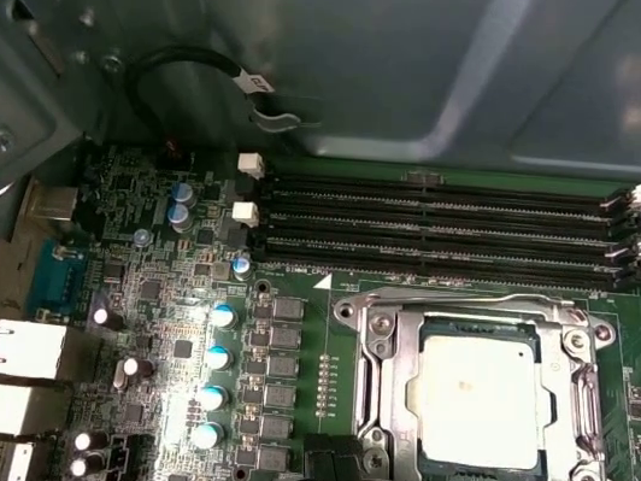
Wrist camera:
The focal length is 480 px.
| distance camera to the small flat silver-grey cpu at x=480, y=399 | 163 mm |
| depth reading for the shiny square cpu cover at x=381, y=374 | 168 mm |
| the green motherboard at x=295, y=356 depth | 171 mm |
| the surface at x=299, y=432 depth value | 165 mm |
